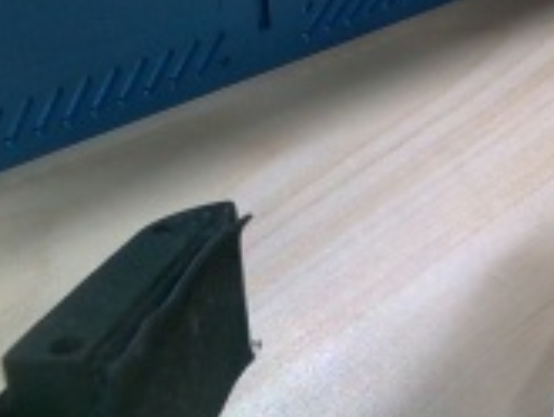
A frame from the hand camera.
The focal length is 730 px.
Depth to the surface at column 451, row 179, please.
A: 4.6 centimeters
B: 7.3 centimeters
C: 11.7 centimeters
D: 18.6 centimeters
D

The surface at column 162, row 48 — depth?
A: 9.2 centimeters
B: 35.5 centimeters
C: 18.1 centimeters
D: 4.7 centimeters
C

the camera and the surface at column 99, row 72 less than 30 centimeters apart?
A: No
B: Yes
B

distance camera the surface at column 253, row 280
A: 17.4 centimeters
B: 9.7 centimeters
A

Not the pixel distance, the real one: how far is the surface at column 28, row 105 from the surface at column 414, row 321?
A: 9.9 centimeters
B: 15.5 centimeters
A

What's the straight distance from the surface at column 55, row 200 over to the surface at column 451, row 179?
A: 9.6 centimeters
B: 6.1 centimeters
C: 3.8 centimeters
A

Would you say the surface at column 55, row 200 lies more than 10 centimeters from where the camera is?
A: No
B: Yes
B

Any idea how far the surface at column 253, row 280 is from the surface at column 162, row 48?
A: 2.8 centimeters
B: 5.8 centimeters
B

